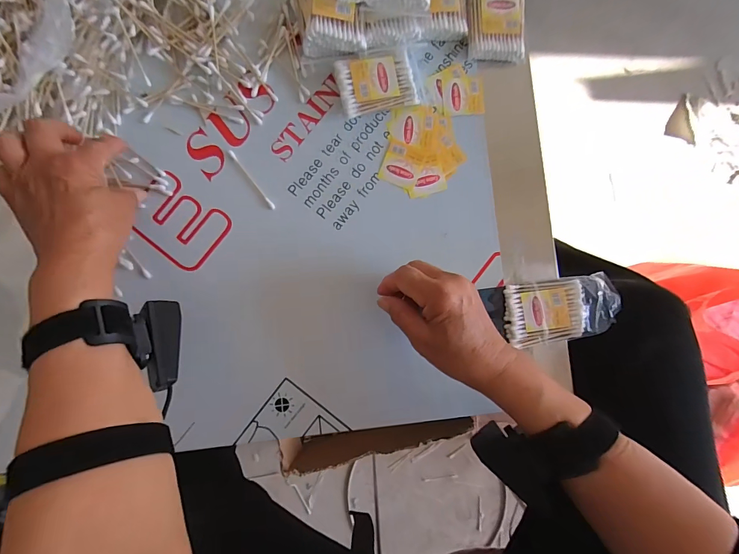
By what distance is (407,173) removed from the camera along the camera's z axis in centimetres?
37.6

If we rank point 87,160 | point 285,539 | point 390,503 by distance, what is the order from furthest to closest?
point 390,503 → point 285,539 → point 87,160

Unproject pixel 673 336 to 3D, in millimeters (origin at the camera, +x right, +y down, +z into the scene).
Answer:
(286, 56, 348)

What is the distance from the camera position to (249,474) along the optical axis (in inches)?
31.20

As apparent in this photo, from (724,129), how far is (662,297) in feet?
2.593

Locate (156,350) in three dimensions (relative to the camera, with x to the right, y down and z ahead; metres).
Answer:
(-0.168, 0.058, 0.291)

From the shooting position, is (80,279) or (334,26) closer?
(80,279)

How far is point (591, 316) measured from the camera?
36.5 centimetres

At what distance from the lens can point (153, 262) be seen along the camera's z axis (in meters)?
0.365

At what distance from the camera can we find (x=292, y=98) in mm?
375

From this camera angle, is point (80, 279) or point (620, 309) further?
point (620, 309)

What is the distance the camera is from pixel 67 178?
0.277m

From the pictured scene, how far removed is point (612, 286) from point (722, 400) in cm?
42.9

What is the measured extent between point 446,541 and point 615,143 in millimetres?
976

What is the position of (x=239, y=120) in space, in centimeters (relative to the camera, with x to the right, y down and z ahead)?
(-13.2, -15.8, 37.3)

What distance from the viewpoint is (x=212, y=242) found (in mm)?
372

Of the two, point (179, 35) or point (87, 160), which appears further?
point (179, 35)

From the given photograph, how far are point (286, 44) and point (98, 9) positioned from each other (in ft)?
0.578

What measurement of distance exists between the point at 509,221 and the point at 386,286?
0.152 meters

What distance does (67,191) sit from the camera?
0.904 feet

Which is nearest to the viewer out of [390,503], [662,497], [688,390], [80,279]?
[662,497]

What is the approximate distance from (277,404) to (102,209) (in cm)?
22.9

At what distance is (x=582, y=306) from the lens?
364mm
